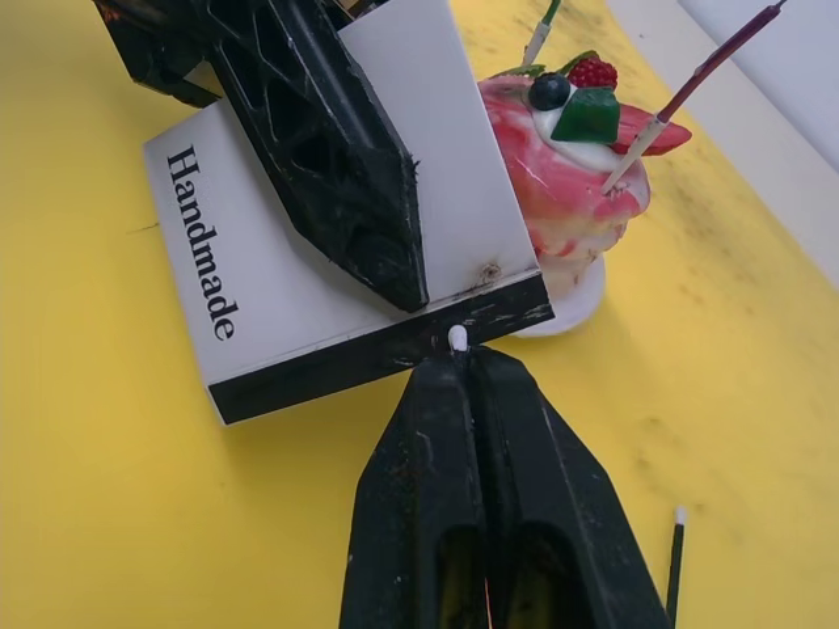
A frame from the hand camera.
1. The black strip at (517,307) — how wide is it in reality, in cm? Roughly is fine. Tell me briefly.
In reality, the black strip at (517,307) is 1 centimetre wide.
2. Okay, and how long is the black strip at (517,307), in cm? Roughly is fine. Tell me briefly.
The estimated length of the black strip at (517,307) is 9 centimetres.
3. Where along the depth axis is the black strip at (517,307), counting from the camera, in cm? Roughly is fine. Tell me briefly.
Seen from the camera, the black strip at (517,307) lies at a depth of 11 centimetres.
